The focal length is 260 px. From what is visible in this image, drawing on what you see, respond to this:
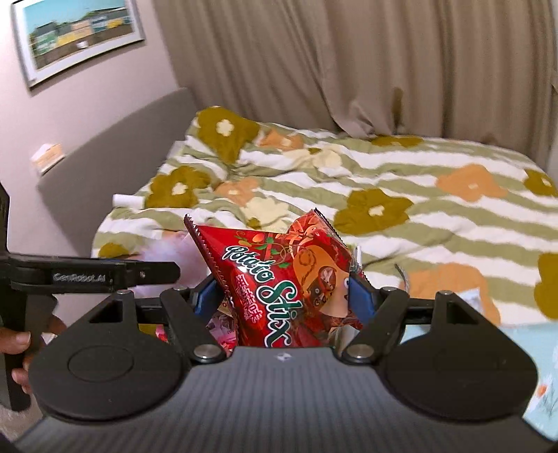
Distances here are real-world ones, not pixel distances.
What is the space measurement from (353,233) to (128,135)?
1132mm

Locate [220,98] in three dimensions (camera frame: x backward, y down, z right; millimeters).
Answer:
(-1457, -729, -383)

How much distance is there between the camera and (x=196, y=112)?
1.526 meters

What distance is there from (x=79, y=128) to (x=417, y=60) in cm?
161.0

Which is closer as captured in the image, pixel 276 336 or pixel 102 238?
pixel 276 336

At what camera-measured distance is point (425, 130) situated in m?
1.118

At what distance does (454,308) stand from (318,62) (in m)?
1.205

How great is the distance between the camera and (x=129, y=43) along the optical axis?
40.48 inches

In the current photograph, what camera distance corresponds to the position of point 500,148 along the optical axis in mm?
915

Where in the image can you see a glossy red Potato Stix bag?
[279, 279]

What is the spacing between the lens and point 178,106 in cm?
136.5

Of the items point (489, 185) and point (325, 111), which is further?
point (325, 111)

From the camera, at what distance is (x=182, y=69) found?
1.370 m

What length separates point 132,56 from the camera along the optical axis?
1.085 meters

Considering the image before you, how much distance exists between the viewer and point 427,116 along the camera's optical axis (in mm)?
1069

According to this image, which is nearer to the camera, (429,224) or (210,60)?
(429,224)

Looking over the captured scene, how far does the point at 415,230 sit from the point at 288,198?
17.79 inches

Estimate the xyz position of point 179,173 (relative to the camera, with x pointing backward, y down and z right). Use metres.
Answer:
(-1.087, -0.192, -0.463)
